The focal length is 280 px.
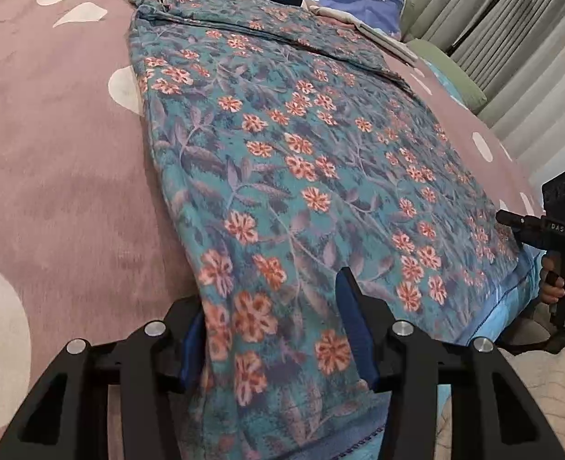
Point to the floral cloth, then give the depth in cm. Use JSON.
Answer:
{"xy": [307, 161], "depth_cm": 18.2}

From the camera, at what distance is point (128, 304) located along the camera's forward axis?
9.9cm

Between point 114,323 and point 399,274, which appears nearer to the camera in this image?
point 114,323

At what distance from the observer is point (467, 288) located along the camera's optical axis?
0.19 metres

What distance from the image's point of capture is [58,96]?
0.417 ft

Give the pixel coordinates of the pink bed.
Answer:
(31, 180)

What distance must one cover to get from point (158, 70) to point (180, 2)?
0.19 m

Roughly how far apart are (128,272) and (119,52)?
0.618ft

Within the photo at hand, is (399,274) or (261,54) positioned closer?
(399,274)

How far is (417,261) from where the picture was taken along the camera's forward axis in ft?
0.57

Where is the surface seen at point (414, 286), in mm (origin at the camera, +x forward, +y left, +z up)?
(162, -82, -37)

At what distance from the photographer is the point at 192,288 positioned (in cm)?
11.5

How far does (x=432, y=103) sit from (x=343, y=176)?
0.40m

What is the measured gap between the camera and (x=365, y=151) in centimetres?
22.5

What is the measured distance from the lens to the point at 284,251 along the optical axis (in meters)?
0.14

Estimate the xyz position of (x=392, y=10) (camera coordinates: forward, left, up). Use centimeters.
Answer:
(107.4, -58.5, 112.5)

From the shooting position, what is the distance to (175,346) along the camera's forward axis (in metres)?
0.07

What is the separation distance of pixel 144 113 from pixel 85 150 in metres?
0.04

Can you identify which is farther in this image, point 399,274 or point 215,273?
point 399,274
